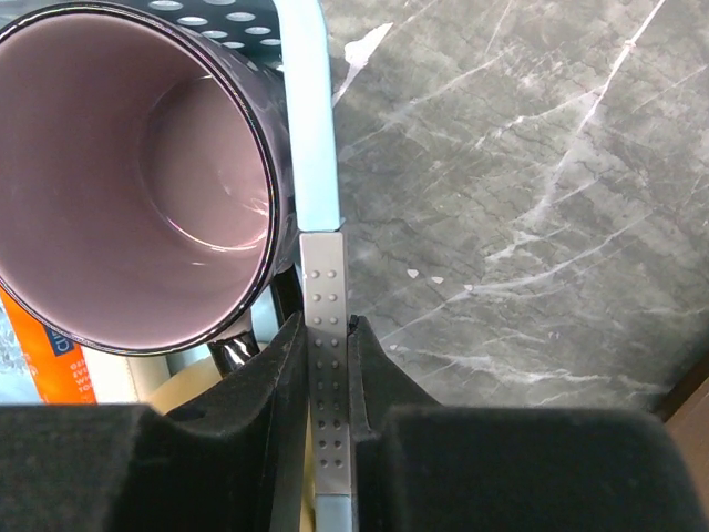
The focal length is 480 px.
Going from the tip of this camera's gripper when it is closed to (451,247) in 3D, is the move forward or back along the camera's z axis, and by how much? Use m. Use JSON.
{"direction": "forward", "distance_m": 0.052}

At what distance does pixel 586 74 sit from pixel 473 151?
4.8 centimetres

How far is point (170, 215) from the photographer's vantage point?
0.639ft

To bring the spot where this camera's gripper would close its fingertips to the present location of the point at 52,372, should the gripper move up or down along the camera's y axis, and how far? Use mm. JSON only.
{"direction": "down", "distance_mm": 28}

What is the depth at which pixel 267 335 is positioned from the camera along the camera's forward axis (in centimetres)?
14.5

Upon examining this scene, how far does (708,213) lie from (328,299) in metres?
0.16

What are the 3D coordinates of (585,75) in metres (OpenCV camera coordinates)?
(0.085, -0.070, 0.177)

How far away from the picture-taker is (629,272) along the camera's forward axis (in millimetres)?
193

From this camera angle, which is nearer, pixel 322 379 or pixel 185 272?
pixel 322 379

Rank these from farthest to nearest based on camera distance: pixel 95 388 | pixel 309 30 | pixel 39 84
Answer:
pixel 95 388 > pixel 39 84 > pixel 309 30

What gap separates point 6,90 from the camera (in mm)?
122

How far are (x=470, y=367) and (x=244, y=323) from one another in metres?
0.11

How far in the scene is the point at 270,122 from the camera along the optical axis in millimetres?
118

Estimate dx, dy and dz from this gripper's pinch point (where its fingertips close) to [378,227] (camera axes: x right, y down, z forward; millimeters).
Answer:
(17, -34, 54)

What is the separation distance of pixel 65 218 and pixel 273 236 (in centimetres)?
7.8

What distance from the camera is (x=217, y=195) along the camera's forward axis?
197mm

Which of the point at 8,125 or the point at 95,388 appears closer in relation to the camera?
the point at 8,125

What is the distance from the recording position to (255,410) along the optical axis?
2.91 inches

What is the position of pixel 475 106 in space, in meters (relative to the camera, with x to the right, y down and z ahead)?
(0.047, -0.061, 0.185)

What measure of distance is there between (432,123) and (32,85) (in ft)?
0.44

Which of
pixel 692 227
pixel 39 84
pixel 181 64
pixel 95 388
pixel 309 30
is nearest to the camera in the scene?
pixel 309 30

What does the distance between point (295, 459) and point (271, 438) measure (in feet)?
0.10

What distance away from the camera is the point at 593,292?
0.648ft

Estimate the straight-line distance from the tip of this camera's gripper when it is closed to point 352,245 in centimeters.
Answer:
6.3

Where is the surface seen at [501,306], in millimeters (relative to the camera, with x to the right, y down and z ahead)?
(62, 17, 204)

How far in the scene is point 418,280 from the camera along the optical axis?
206 mm

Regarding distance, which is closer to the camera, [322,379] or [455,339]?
[322,379]
